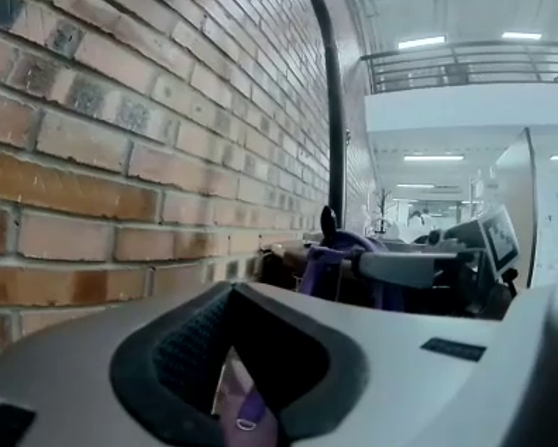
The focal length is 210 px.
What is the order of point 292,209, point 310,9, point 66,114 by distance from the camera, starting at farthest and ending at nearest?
point 310,9 → point 292,209 → point 66,114

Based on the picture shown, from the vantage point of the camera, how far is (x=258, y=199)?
55.2 centimetres

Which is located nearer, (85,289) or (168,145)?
(85,289)

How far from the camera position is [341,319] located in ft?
0.28

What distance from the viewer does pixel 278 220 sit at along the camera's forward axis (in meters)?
0.67

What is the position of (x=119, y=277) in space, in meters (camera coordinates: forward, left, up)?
(0.255, 0.222, -0.088)

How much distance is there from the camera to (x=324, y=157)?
107.7cm

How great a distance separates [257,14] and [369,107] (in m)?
3.54

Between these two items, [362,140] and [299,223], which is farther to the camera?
[362,140]

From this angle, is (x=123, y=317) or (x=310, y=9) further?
(x=310, y=9)

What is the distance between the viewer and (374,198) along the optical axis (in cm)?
435.2

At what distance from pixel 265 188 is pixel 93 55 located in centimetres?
48.3

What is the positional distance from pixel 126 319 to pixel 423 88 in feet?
14.83

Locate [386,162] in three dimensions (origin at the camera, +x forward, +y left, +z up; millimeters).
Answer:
(4397, -2362, 1211)

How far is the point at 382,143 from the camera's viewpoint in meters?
3.74

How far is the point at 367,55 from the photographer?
10.831 ft

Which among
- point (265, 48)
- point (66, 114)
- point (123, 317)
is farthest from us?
point (265, 48)

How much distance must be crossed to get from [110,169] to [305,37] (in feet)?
3.39

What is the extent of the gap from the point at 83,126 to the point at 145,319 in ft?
0.85

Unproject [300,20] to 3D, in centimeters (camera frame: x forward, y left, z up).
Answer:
(72.5, -15.3, 91.7)

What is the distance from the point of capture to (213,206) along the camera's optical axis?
1.338ft

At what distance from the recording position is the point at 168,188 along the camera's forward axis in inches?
12.11

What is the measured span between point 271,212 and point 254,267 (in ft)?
0.53
